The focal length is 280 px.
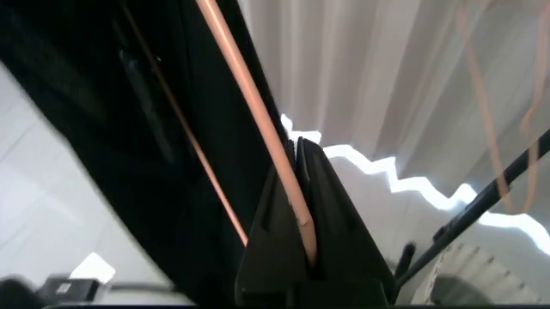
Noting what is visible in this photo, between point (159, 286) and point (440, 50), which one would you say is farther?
point (159, 286)

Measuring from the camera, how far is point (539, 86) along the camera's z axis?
813 millimetres

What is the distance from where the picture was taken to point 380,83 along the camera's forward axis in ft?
3.622

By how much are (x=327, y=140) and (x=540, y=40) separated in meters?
0.908

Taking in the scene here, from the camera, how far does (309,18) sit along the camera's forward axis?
1.067 metres

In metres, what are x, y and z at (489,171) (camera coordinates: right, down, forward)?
(0.877, 0.073, 1.100)

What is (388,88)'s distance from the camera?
110.2 cm

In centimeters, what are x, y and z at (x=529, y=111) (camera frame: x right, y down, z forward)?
(80.6, -13.1, 85.1)

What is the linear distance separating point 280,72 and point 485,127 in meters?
0.873

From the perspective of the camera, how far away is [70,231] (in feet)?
4.186

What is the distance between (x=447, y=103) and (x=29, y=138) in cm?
219.6

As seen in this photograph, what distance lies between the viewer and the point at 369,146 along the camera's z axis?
53.80 inches

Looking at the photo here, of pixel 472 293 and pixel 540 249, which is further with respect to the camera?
pixel 540 249

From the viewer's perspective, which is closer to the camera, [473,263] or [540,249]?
[473,263]

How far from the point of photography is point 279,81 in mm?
1400

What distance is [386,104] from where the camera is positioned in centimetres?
115.3

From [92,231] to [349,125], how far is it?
130.8 centimetres

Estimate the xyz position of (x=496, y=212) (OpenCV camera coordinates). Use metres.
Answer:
(0.965, 0.256, 1.171)

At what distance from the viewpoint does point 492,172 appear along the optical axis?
1072 millimetres

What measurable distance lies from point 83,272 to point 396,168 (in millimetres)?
1478

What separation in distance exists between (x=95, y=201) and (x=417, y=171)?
1.559m

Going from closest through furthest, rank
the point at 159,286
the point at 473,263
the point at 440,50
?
1. the point at 473,263
2. the point at 440,50
3. the point at 159,286

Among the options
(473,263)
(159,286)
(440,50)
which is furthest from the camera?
(159,286)
